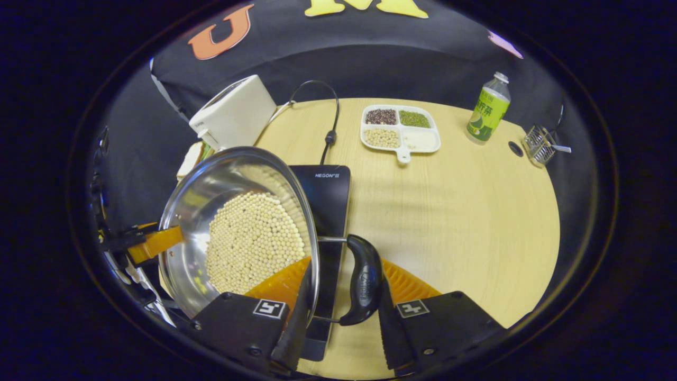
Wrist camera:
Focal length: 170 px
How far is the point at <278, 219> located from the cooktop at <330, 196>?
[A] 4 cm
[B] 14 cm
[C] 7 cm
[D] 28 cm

[C]

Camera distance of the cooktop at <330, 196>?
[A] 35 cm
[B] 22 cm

[B]

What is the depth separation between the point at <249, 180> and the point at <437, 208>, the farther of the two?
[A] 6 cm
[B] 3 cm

[B]

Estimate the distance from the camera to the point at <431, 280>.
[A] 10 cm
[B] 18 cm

[B]

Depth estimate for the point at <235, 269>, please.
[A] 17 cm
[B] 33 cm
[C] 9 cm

[A]

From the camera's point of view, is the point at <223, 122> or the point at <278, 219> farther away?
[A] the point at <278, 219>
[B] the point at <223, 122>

[B]

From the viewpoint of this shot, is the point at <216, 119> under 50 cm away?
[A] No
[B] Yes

[B]

